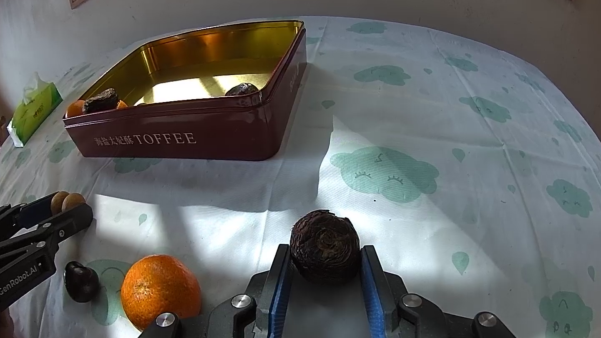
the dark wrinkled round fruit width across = 3.1 centimetres.
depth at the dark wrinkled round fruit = 11.1 centimetres.
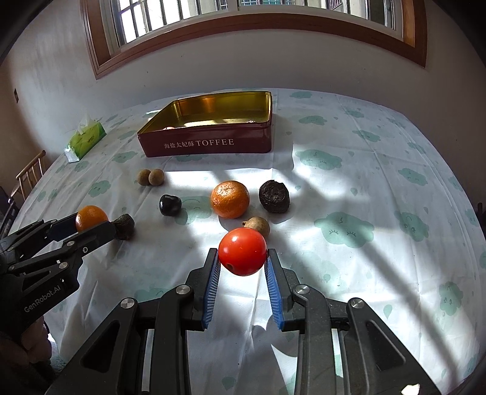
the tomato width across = 2.9 centimetres.
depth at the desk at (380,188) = 21.0 centimetres.
